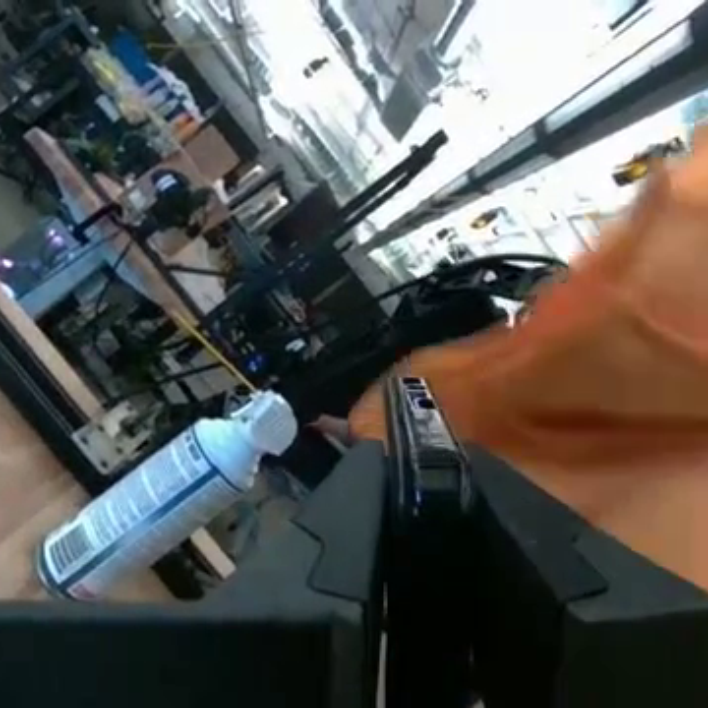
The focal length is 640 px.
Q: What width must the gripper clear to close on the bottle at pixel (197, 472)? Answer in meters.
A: 0.064 meters.
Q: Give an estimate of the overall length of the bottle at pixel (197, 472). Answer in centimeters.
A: 22.0 centimeters.
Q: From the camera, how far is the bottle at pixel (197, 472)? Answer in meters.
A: 0.470 meters.
